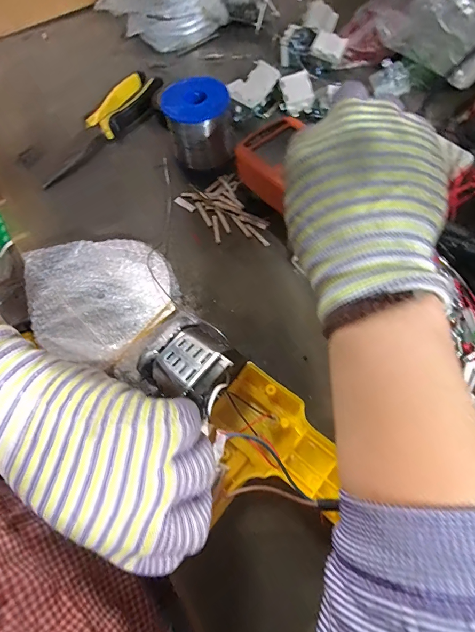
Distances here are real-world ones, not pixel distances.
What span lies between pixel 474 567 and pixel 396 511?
0.027 meters

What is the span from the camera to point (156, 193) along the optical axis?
369mm

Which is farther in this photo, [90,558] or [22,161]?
[22,161]

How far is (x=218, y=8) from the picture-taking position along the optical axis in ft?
1.578

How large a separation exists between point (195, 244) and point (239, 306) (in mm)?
79

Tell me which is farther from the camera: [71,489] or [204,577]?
[204,577]

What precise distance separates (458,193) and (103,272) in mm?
318

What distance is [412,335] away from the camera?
15.4 centimetres

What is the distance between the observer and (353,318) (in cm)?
17.0

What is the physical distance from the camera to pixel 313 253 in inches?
7.63

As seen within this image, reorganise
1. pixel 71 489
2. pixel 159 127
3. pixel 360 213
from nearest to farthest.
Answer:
pixel 71 489, pixel 360 213, pixel 159 127

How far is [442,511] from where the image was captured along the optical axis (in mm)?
129

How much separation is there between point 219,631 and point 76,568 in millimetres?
97

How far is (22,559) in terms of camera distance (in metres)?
0.195

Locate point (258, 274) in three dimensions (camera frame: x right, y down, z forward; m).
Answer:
(0.019, -0.038, 0.331)

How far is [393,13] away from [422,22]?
39 mm

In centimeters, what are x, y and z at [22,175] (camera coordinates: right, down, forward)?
(-23.6, -15.5, 39.7)

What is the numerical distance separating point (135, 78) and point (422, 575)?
53.2 cm

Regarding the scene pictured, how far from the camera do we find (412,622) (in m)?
0.117

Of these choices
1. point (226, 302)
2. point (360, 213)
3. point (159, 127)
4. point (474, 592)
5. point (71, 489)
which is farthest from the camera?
point (159, 127)

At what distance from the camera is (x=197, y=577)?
0.782 ft

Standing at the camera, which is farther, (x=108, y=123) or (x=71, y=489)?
(x=108, y=123)

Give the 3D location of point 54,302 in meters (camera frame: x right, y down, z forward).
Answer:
(-0.152, -0.011, 0.299)
